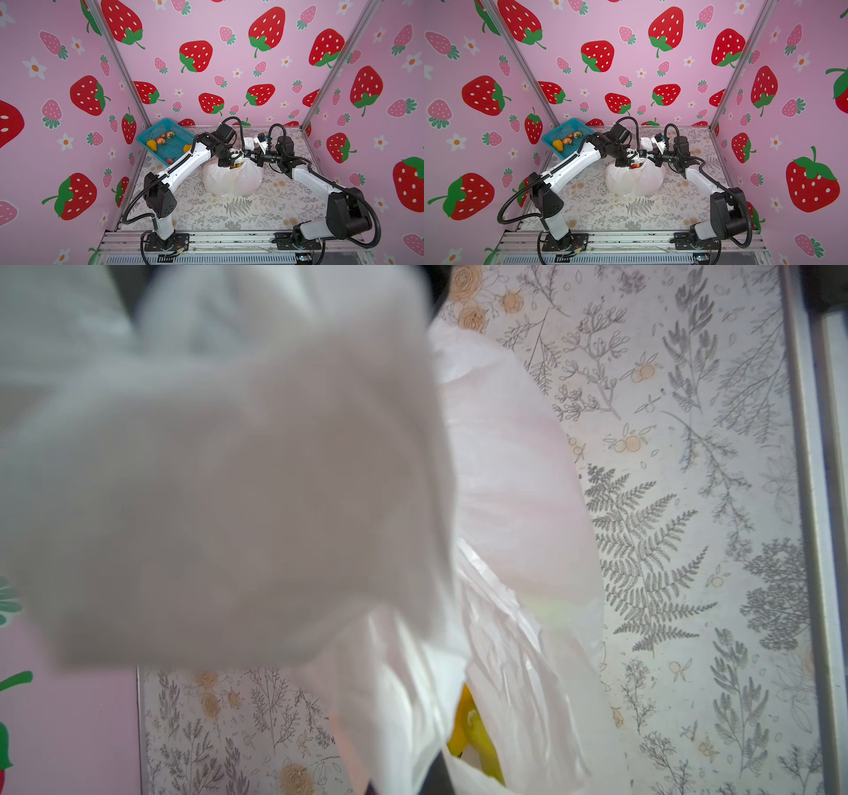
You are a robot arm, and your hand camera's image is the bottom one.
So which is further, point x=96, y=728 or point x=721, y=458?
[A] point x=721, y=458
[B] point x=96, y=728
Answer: B
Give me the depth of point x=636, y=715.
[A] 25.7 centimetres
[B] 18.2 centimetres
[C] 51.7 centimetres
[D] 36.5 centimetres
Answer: A
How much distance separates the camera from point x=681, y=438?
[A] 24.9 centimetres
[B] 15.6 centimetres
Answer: A
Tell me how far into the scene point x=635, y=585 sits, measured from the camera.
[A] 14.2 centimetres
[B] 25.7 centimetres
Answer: B
